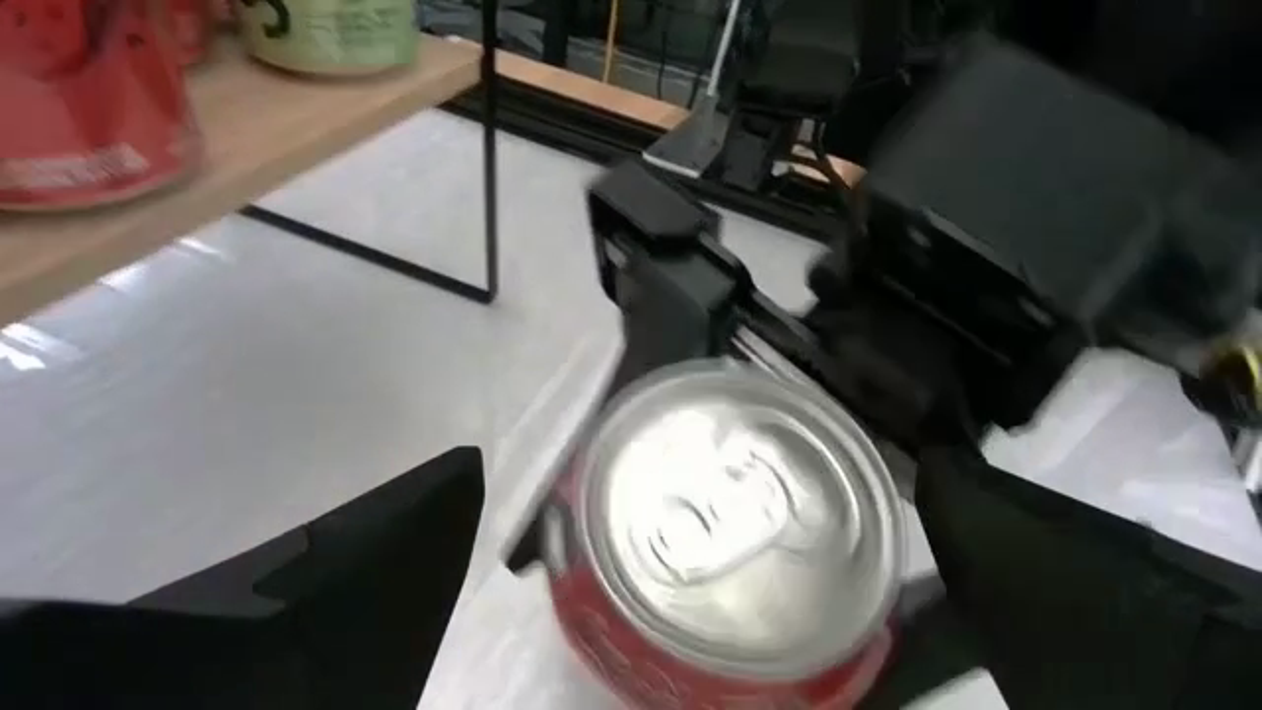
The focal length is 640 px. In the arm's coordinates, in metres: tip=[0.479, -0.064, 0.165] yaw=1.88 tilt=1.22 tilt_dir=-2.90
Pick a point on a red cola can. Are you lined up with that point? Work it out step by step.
Red cola can: at (724, 523)
Where the gripper would land, going straight down: (694, 474)
Error right in the image ≈ 0.005 m
Error up in the image ≈ -0.008 m
Image right, in the arm's axes = (cos(yaw), sin(yaw)) = (cos(1.88), sin(1.88)) = (-0.304, 0.953)
Image up, in the arm's axes = (-sin(yaw), cos(yaw)) = (-0.953, -0.304)
Move = error right × image right + error up × image up = 0.005 × (-0.304, 0.953) + (-0.008) × (-0.953, -0.304) = (0.006, 0.007) m
Goal = tip + move = (0.479, -0.064) + (0.006, 0.007) = (0.485, -0.057) m
Distance to move = √(0.006² + 0.007²) = 0.009 m
Lined up (within 0.02 m)? 0.009 < 0.02, so yes
